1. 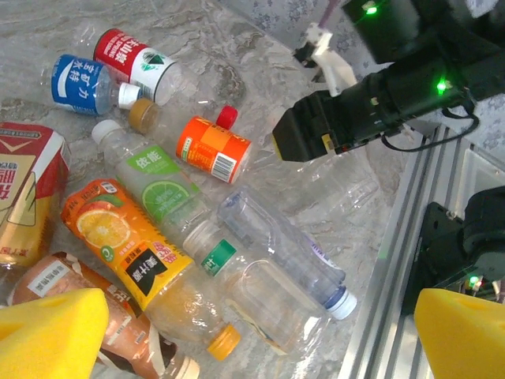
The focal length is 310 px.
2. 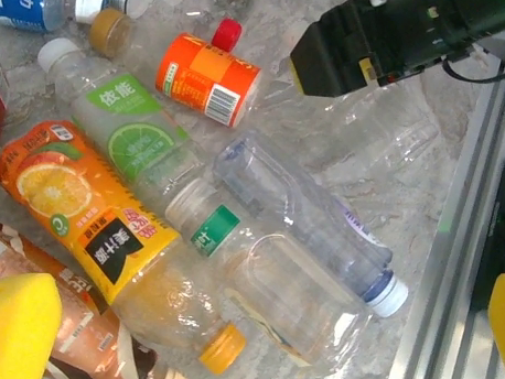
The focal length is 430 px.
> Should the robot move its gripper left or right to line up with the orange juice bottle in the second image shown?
left
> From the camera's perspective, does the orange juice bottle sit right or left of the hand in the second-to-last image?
left
